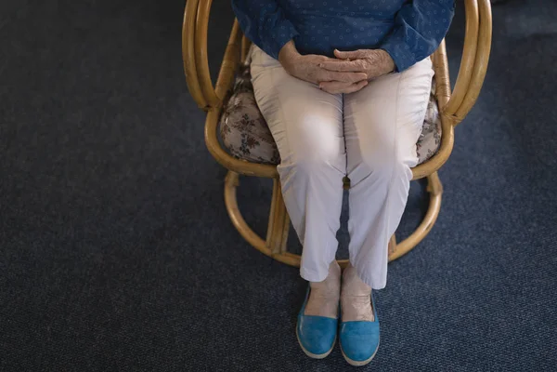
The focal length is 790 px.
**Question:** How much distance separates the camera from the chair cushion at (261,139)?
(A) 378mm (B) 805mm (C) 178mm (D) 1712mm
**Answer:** D

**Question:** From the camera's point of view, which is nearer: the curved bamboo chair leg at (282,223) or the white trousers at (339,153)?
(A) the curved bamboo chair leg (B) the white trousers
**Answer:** B

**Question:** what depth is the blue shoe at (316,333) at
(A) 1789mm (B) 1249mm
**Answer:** A

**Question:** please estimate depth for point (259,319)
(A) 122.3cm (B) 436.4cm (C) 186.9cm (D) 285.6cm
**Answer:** C

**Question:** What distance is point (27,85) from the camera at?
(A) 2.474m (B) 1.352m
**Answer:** A

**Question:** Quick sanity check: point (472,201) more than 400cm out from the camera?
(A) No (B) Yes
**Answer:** A

